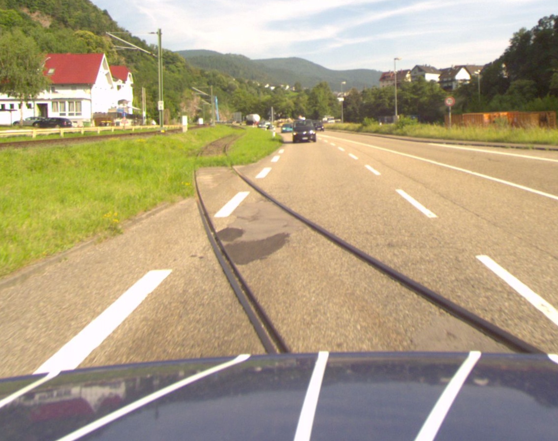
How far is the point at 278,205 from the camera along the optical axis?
9585 mm

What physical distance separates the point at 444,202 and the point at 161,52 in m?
27.9

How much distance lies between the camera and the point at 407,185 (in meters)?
10.9

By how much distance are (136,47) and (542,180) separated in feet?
94.1

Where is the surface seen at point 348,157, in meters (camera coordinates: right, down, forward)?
(3.44, -3.03, 21.03)

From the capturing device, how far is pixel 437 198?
347 inches

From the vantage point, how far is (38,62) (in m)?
49.9

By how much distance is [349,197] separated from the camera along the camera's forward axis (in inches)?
384

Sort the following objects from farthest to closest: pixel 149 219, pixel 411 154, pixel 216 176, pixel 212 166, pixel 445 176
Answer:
pixel 411 154, pixel 212 166, pixel 216 176, pixel 445 176, pixel 149 219

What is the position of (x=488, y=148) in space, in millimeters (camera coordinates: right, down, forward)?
(10079, -3341, 20230)

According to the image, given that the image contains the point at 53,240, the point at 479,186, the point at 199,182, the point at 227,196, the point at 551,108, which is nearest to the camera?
the point at 53,240

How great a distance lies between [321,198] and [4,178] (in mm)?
6904

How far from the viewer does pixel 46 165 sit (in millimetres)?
12619

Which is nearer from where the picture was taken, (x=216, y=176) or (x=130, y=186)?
(x=130, y=186)

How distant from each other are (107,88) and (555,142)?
71.3 m

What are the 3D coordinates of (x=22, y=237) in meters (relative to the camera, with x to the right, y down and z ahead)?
(-3.45, 0.16, 6.74)

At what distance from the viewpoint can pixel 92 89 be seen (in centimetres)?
6803

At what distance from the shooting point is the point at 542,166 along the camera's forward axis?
1270 centimetres

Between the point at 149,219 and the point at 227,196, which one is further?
the point at 227,196

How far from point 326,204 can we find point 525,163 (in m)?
8.54

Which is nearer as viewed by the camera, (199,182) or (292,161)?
(199,182)

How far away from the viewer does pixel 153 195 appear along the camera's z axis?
10.6 m

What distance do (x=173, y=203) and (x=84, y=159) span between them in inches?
235
